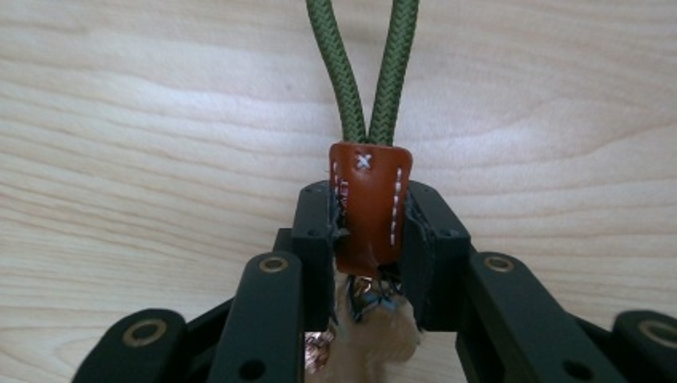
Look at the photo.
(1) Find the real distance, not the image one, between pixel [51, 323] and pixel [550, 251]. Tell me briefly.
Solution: 19.6 cm
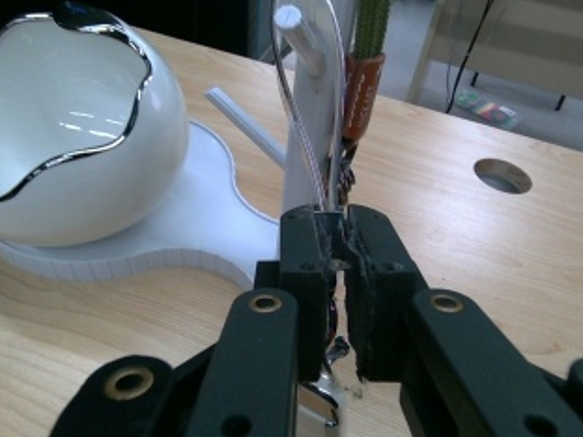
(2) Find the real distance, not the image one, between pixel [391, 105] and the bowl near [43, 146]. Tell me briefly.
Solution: 31.6 cm
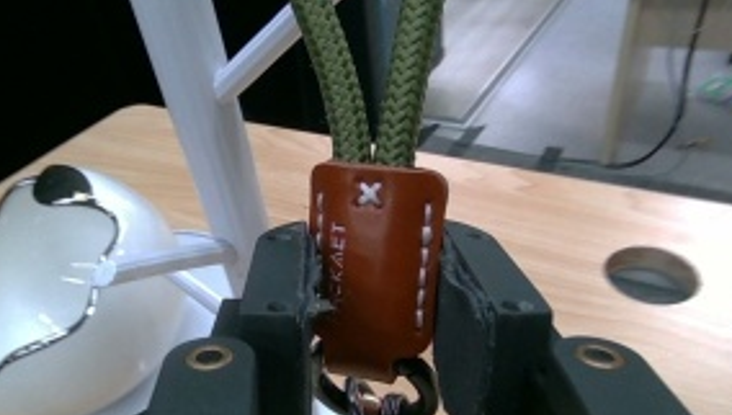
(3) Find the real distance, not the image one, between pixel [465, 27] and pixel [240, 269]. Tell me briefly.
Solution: 247.4 cm
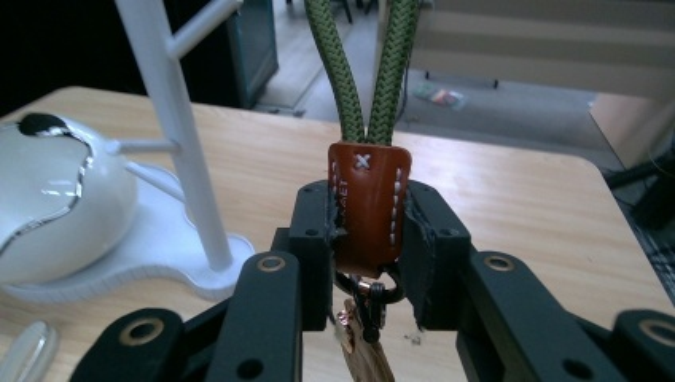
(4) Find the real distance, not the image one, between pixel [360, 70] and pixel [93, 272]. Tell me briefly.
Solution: 214.7 cm
